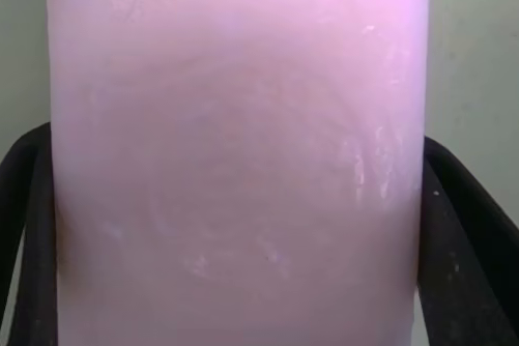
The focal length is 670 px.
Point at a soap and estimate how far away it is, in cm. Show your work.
Location: (239, 11)
Endpoints: (54, 171), (421, 171)
Span in pixels = 421 - 54 = 367 px
Actual span ≈ 6.5 cm
Depth = focal length · actual span / span in pixels = 670 · 6.5 / 367 = 11.9 cm
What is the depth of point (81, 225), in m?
0.118
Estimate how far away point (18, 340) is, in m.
0.086
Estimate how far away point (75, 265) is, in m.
0.119
